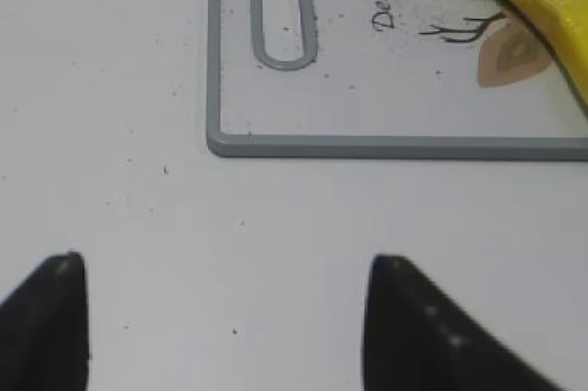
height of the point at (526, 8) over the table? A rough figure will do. Roughly 2 cm.
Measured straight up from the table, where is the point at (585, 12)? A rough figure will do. Roughly 4 cm.
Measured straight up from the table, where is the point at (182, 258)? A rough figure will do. Roughly 0 cm.
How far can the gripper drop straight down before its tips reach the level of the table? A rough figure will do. Roughly 23 cm.
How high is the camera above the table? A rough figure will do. Roughly 34 cm.
